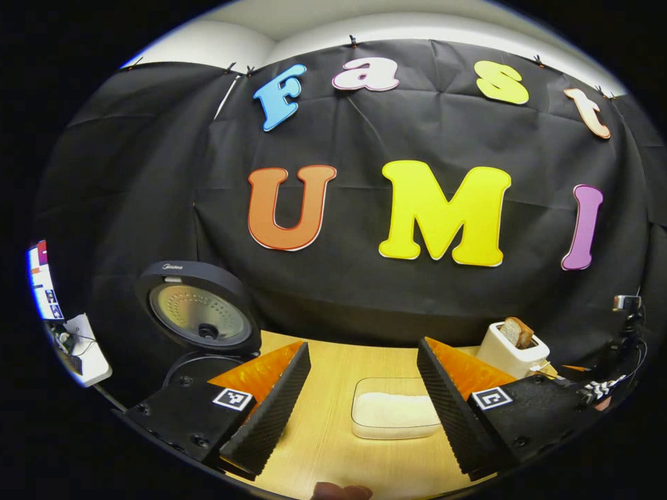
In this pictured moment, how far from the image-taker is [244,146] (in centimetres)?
69.3

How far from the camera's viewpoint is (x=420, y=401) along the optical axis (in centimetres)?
33.7

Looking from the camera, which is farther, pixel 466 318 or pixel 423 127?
pixel 466 318

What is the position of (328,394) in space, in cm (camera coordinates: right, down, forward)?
(-2.7, 38.4, 41.3)

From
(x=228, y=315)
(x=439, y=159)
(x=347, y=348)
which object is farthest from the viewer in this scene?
(x=347, y=348)

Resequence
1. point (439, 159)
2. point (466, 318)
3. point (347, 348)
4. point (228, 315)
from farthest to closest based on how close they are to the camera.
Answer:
point (347, 348) → point (466, 318) → point (439, 159) → point (228, 315)

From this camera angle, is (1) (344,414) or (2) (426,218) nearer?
(1) (344,414)

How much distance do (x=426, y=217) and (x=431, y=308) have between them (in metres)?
0.275

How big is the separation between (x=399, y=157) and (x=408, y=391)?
637mm

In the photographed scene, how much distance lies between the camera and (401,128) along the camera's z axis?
0.474 metres

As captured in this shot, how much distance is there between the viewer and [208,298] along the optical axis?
0.937 ft

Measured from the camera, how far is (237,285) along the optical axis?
0.295 meters

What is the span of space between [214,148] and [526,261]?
3.732 ft

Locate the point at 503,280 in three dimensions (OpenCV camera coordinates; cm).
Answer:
(43.3, 9.0, 43.8)

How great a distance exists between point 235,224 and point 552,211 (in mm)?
952

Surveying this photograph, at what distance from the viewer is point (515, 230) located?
40.2 cm

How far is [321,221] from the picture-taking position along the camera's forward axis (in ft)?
1.986

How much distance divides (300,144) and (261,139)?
0.601 ft

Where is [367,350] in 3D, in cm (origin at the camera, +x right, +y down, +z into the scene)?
(9.5, 34.9, 60.2)

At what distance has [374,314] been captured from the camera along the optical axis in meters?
0.584

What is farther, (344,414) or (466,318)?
(466,318)

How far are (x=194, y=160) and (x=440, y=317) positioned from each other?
107.0 centimetres

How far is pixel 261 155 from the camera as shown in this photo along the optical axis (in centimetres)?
67.4
